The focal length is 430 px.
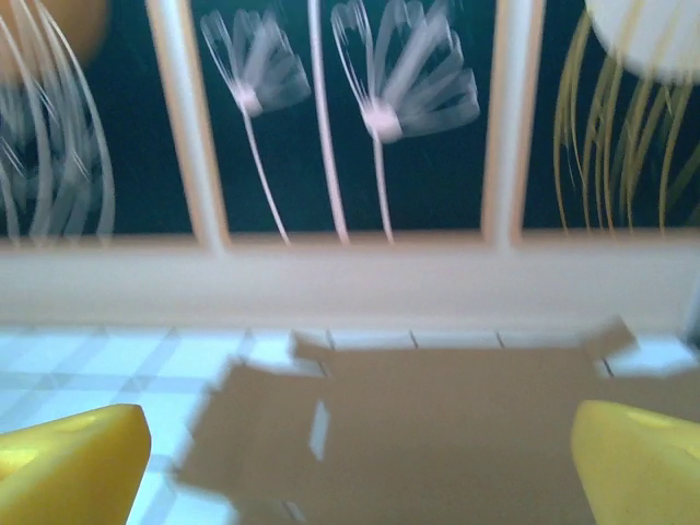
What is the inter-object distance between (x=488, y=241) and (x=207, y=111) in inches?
13.87

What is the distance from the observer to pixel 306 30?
0.434m

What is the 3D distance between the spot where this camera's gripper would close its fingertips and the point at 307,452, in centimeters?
30.3

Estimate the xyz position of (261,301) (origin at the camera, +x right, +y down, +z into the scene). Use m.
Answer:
(-0.115, 0.045, 0.567)

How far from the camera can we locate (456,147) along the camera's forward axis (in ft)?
1.533

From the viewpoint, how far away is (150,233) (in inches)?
21.52

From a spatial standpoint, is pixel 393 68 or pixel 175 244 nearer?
pixel 393 68

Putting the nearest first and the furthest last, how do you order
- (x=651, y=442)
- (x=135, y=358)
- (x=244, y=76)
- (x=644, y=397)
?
(x=651, y=442), (x=644, y=397), (x=244, y=76), (x=135, y=358)

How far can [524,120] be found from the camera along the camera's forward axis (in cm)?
44.9

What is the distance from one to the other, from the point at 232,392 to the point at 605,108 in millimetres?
479

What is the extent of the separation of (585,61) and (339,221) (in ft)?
0.986

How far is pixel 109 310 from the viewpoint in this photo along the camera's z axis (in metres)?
0.599

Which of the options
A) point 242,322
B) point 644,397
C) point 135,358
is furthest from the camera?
point 242,322

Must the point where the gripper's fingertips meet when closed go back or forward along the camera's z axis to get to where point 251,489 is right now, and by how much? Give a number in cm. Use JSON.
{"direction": "forward", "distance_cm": 24.4}

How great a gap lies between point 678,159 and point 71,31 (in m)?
0.658

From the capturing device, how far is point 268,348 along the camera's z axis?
20.08 inches

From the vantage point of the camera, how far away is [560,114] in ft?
1.454

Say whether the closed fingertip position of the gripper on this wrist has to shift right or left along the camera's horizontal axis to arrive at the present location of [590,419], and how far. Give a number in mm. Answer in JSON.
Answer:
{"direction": "right", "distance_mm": 46}

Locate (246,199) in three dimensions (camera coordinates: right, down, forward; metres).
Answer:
(-0.123, -0.080, 0.515)

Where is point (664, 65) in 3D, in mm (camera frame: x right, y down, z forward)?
(305, -196, 415)

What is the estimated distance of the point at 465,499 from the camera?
31.8 cm

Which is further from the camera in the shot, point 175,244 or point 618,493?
point 175,244

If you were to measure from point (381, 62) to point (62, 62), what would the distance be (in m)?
0.351

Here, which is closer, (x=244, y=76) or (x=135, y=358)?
(x=244, y=76)

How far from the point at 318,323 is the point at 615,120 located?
0.401 meters

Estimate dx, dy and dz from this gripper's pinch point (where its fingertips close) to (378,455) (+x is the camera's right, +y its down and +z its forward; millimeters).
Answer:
(22, 123, 267)

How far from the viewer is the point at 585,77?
0.427 m
